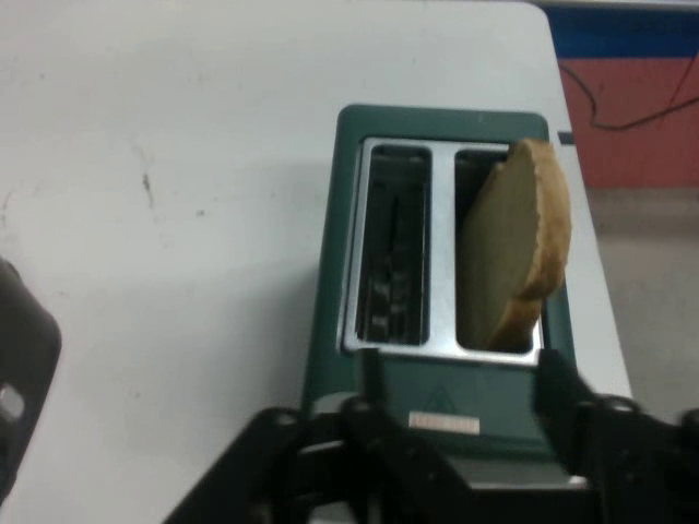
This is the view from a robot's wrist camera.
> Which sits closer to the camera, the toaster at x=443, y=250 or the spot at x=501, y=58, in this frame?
The toaster at x=443, y=250
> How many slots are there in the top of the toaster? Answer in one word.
Two
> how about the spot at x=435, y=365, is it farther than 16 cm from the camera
Yep
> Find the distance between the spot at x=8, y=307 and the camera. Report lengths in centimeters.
41.8 cm
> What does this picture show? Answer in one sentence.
A dark green toaster with a slice of bread sticking out of it stands on a white table, with black gripper parts in the foreground.
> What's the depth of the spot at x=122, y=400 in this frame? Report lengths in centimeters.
46.3 cm
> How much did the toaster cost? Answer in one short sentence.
I can't tell its price from the photo.
